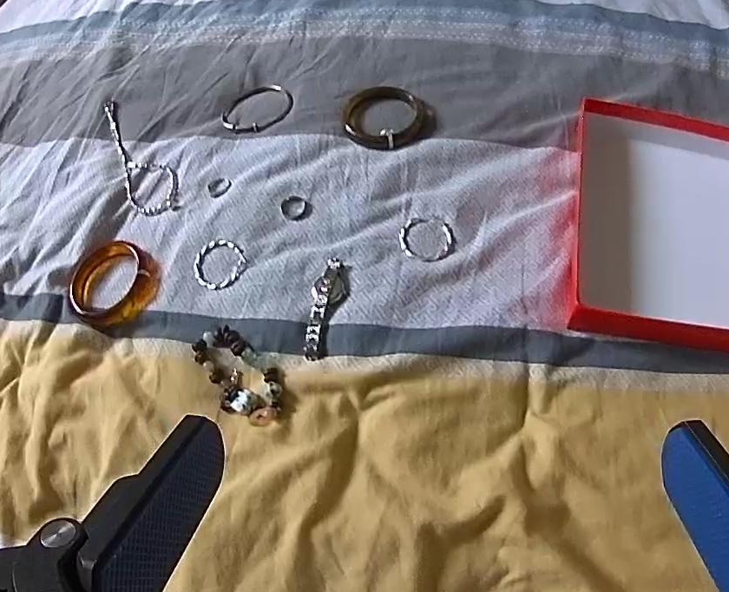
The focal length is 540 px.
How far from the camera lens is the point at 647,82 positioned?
0.461m

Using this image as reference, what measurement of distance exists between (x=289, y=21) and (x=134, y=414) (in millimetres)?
460

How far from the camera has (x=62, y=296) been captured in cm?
39.9

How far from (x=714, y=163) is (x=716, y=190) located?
0.032 m

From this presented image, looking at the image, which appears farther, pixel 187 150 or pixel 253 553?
pixel 187 150

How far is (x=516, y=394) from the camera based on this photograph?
1.098 ft

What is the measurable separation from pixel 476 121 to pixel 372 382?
0.256 metres

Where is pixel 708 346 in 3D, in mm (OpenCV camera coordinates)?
(244, 40, 325)

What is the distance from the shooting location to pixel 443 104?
0.468m

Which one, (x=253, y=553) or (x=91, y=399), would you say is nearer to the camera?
(x=253, y=553)

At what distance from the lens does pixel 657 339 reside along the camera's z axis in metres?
0.333

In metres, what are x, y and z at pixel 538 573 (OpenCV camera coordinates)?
(0.096, 0.165, 0.273)

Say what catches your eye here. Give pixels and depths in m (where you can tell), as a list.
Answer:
- watch (325, 305): 0.376 m
- beaded bracelet (246, 366)
- amber bangle (114, 282)
- empty red box (587, 233)
- dark bangle (389, 117)

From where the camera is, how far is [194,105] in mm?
504

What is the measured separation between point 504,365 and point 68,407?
1.037 ft

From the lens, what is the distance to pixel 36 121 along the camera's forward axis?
0.522 metres

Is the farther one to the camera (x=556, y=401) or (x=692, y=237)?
(x=692, y=237)

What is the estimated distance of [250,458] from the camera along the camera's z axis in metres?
0.326
